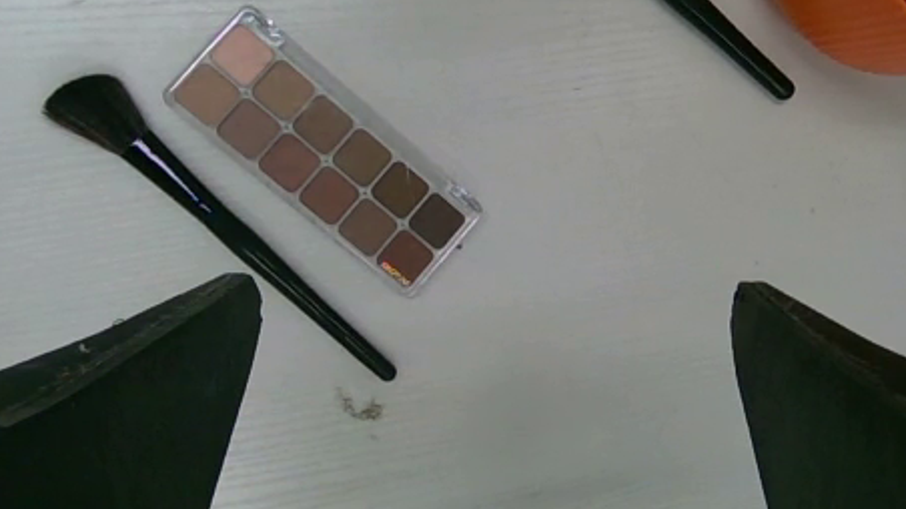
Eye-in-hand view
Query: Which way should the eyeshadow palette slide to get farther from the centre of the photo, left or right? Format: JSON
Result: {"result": "left"}
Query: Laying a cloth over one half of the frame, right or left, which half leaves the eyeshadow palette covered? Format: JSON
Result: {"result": "left"}
